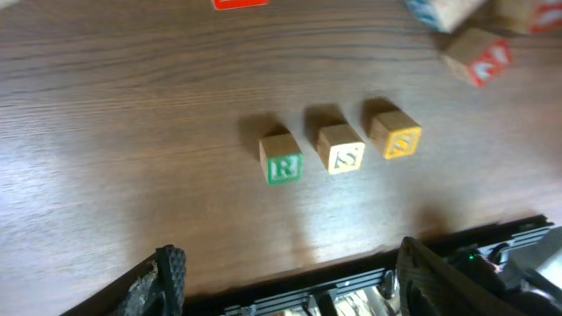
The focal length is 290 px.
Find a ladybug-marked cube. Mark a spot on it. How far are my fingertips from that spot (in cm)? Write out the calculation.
Where the fingertips would meet: pixel (278, 259), depth ≈ 9.5 cm
Ladybug-marked cube: pixel (477, 56), depth ≈ 22.0 cm
Forward = object depth - fingertip depth = 22.0 - 9.5 = 12.5 cm
Right of the fingertips ≈ 15.3 cm
Down from the fingertips ≈ -11.3 cm
Straight-line distance = √(forward² + right² + down²) = √(12.5² + 15.3² + (-11.3)²) = 22.8 cm
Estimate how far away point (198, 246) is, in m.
0.323
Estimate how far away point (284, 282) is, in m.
0.425
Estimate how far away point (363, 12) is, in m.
0.209
